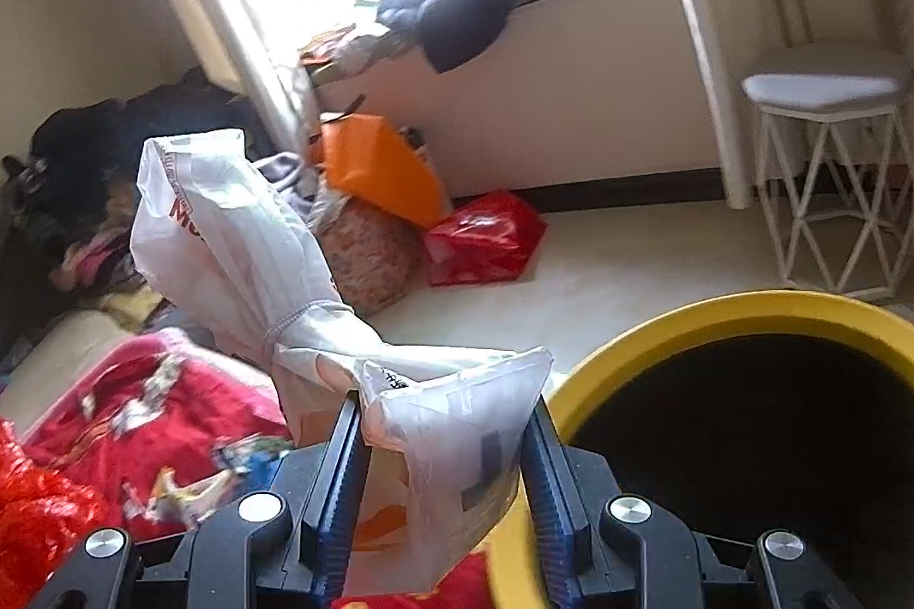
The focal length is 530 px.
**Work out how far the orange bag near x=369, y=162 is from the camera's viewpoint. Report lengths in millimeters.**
Estimated at 1485 millimeters.

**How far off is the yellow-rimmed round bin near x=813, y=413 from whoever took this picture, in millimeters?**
The camera is 279 millimeters from the yellow-rimmed round bin near x=813, y=413.

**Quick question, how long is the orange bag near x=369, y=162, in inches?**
16.0 inches end to end.

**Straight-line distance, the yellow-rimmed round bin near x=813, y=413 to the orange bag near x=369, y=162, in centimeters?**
They're about 135.9 centimeters apart.

